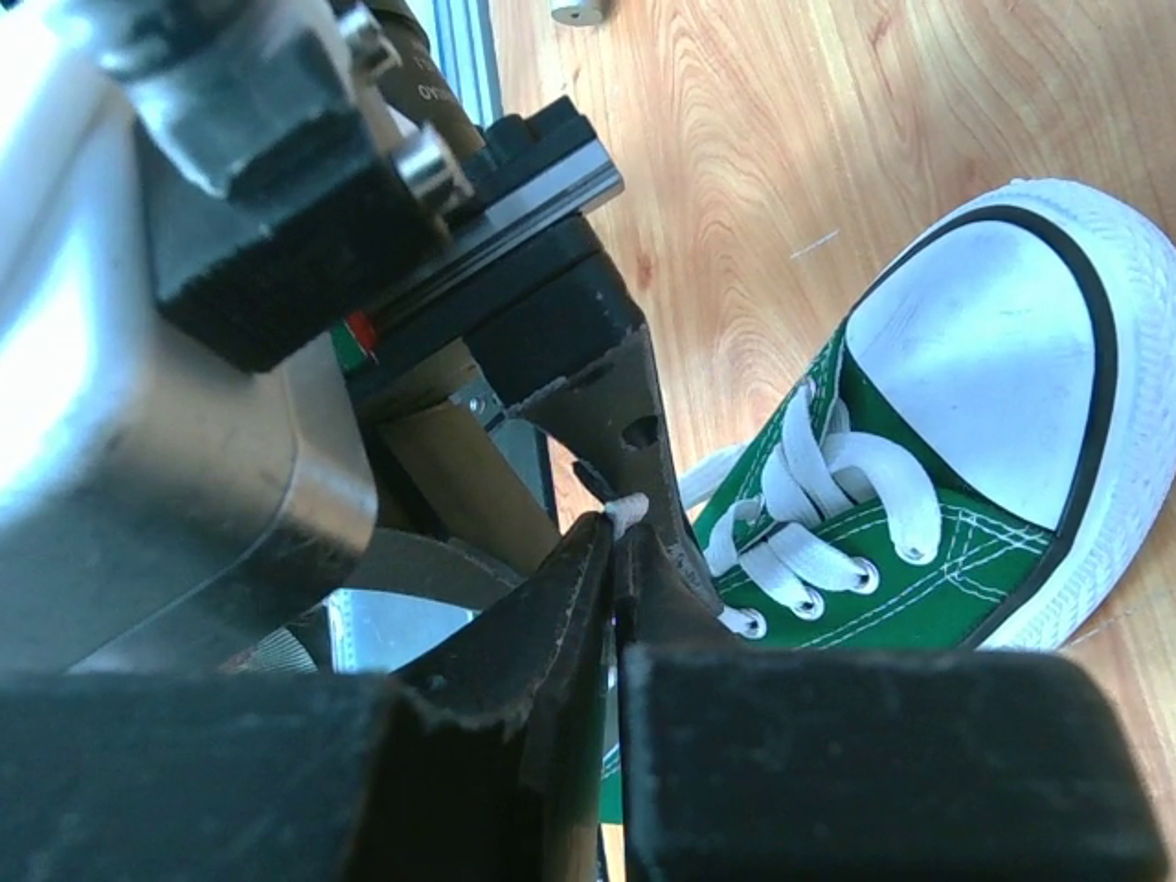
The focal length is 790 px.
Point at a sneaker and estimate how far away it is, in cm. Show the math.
Location: (928, 513)
Edges: (839, 328), (1110, 589)
Apparent size = sqrt((1110 - 839)**2 + (589 - 328)**2) = 376 px
Real size ~ 8.4 cm
Distance = focal length * real size / apparent size = 790 * 8.4 / 376 = 17.6 cm
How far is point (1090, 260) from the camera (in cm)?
14.9
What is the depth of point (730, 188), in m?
0.301
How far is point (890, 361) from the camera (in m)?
0.182
